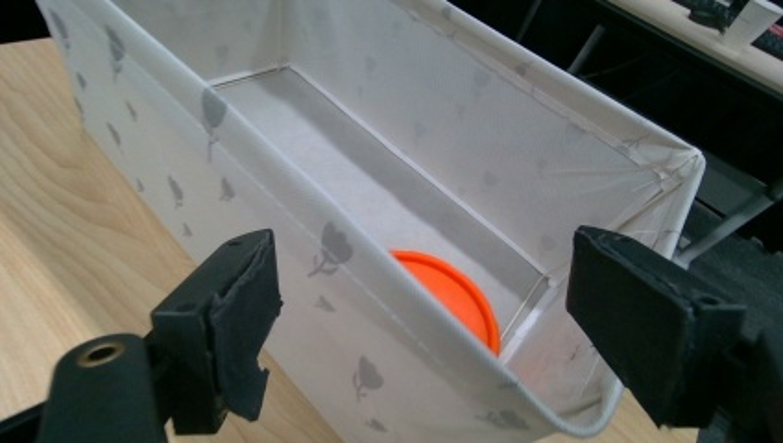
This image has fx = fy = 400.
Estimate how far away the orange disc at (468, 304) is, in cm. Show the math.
True span: about 11.3 cm
Edge pixels: (414, 251), (500, 335)
Apparent span = sqrt((500 - 414)^2 + (335 - 251)^2) = 120 px
Depth = focal length * true span / apparent span = 400 * 11.3 / 120 = 37.7 cm
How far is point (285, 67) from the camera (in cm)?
55.7
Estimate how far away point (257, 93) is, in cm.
51.0
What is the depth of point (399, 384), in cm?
18.9
